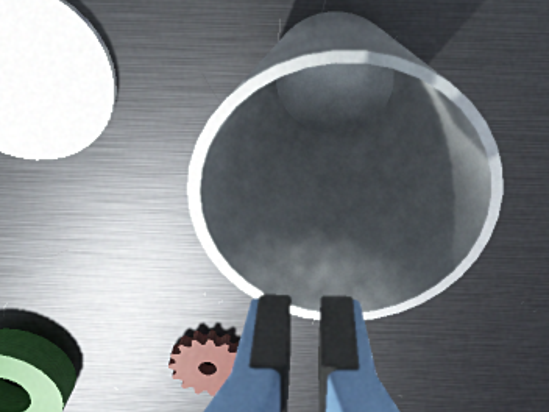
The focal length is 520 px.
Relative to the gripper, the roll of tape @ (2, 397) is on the left.
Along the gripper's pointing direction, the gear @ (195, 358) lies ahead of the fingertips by 11.8 cm.
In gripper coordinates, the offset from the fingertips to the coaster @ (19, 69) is 13.2 cm to the left, 3.3 cm up and 12.2 cm forward.
